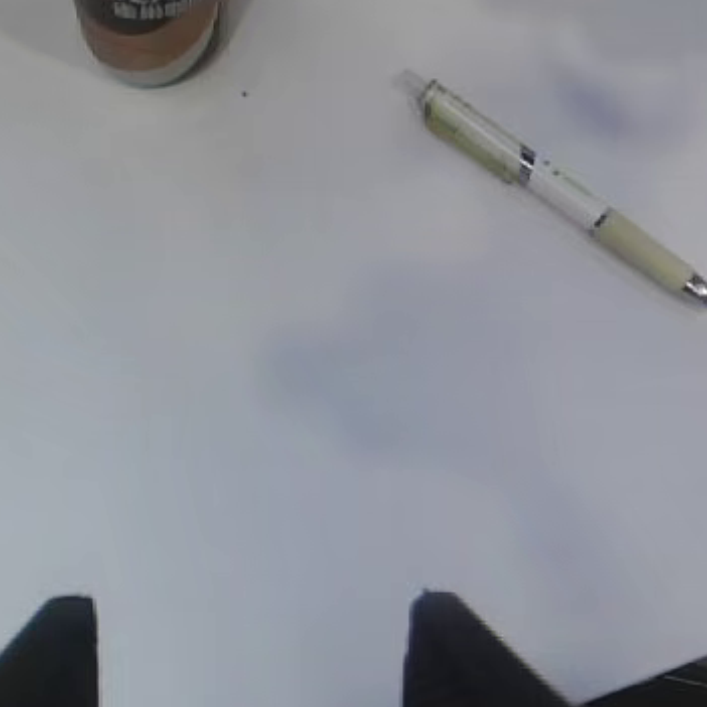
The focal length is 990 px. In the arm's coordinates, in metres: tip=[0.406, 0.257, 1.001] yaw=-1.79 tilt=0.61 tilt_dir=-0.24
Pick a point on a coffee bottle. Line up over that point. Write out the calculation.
Coffee bottle: at (150, 5)
Where the gripper would land: (228, 659)
Error right in the picture: about -0.030 m
Error up in the picture: about 0.215 m
Picture right, in the arm's axes = (cos(yaw), sin(yaw)) = (cos(-1.79), sin(-1.79)) = (-0.217, -0.976)
Picture up, in the arm's axes = (-sin(yaw), cos(yaw)) = (0.976, -0.217)
Move = error right * picture right + error up * picture up = -0.030 * (-0.217, -0.976) + 0.215 * (0.976, -0.217) = (0.216, -0.017) m
Goal = tip + move = (0.406, 0.257) + (0.216, -0.017) = (0.622, 0.240) m
Length of the move = sqrt(0.216^2 + (-0.017)^2) = 0.217 m
Lined up already (within 0.02 m)? 0.217 >= 0.02, so no
